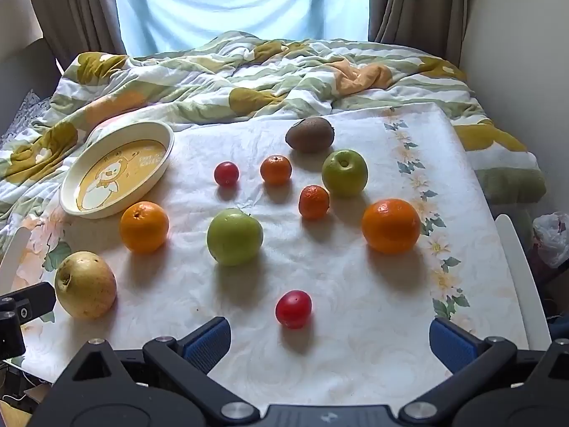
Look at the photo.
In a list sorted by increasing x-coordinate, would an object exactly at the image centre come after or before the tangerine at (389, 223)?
Before

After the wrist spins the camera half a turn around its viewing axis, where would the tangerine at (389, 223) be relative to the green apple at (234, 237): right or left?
Left

